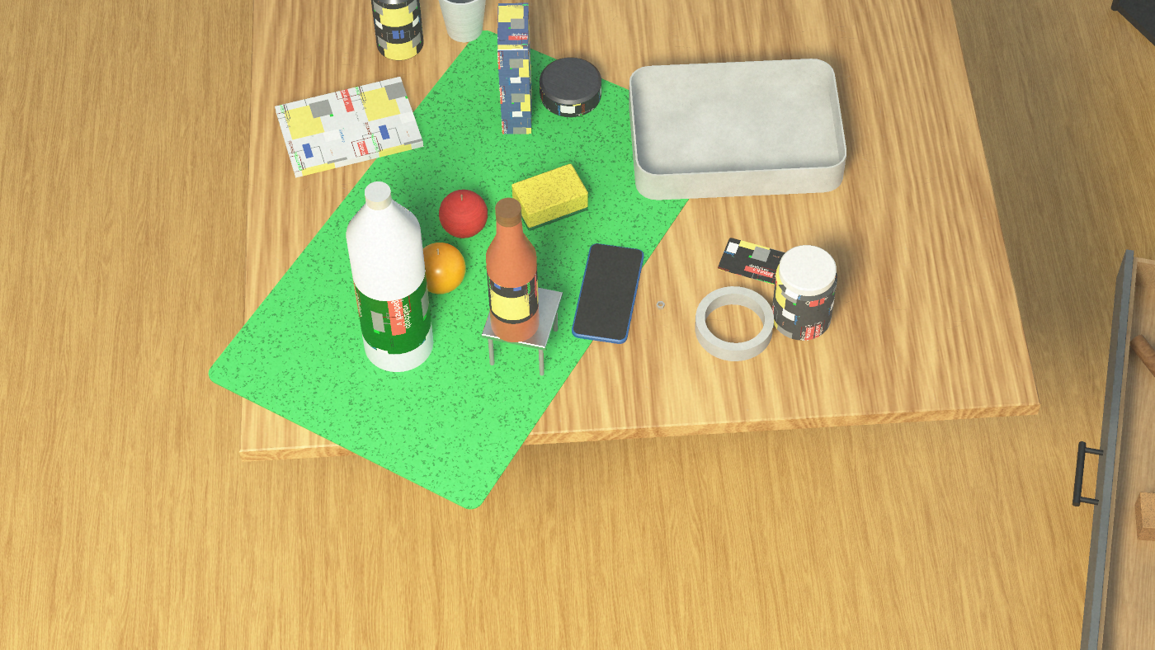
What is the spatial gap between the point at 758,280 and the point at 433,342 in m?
0.43

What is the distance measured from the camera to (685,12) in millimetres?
3028

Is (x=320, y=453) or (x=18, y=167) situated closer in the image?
(x=320, y=453)

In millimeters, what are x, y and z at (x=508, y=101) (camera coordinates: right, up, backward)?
(-92, 298, -2845)

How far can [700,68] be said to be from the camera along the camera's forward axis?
290.6 centimetres

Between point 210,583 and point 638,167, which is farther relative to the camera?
point 210,583

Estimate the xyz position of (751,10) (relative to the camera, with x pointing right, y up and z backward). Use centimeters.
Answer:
(24.8, 44.7, -302.9)

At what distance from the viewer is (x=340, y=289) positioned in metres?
2.76

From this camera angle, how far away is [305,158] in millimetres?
2866

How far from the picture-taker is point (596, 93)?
2.90 m

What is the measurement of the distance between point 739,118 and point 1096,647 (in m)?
0.86

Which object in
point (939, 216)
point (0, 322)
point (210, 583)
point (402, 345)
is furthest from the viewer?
point (0, 322)

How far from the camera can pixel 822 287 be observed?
261.9 cm

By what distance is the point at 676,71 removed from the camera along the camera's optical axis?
290.9 cm

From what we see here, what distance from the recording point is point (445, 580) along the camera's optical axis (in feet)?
10.79

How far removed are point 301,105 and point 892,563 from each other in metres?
1.16

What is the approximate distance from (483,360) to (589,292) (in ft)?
0.55
